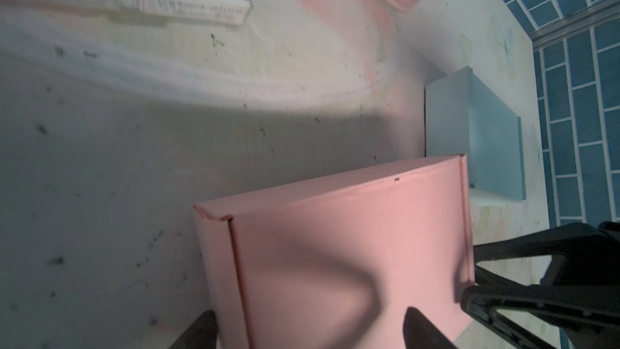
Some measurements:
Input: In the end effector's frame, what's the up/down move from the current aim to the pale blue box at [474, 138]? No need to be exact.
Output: Up: 1in.
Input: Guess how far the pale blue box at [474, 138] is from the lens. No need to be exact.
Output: Around 8in.
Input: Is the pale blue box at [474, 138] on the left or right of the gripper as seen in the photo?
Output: Right.
